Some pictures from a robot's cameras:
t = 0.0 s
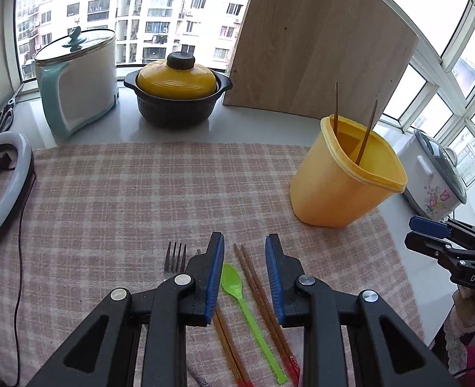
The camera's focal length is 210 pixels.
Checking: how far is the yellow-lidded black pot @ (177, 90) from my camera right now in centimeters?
Roughly 29.7 cm.
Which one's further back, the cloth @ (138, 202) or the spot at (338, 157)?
That's the cloth @ (138, 202).
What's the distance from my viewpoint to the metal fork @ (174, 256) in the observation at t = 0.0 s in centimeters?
The metal fork @ (174, 256) in the observation at t = 0.0 s sits about 23.4 cm away.
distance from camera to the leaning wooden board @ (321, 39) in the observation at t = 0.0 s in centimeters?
Roughly 35.9 cm.
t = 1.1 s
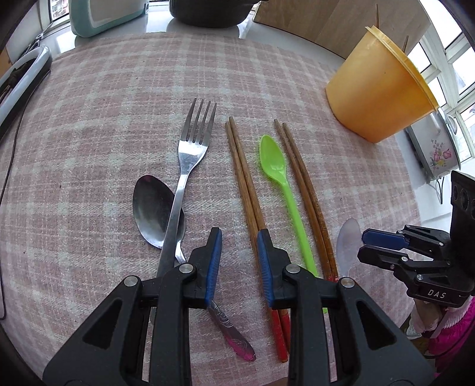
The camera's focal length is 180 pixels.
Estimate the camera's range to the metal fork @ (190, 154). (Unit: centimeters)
I'd estimate 13.8 cm.
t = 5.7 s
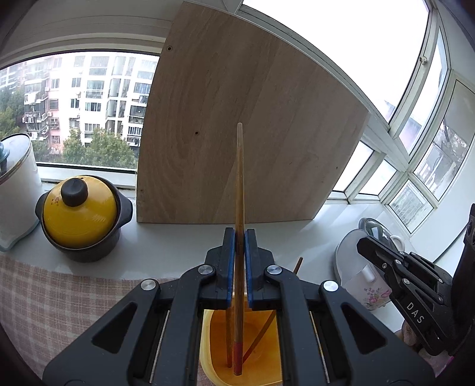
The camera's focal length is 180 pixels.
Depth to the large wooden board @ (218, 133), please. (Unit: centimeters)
That's 29.9 cm.
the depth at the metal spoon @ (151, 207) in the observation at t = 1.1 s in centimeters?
It's roughly 11.0 cm from the lens.
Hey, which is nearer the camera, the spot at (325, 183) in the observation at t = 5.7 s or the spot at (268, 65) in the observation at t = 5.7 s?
Should be the spot at (268, 65) in the observation at t = 5.7 s.
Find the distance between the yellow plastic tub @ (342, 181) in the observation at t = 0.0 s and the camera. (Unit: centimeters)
22.6 cm.
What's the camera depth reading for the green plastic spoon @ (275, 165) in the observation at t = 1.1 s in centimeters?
It's about 15.4 cm away.
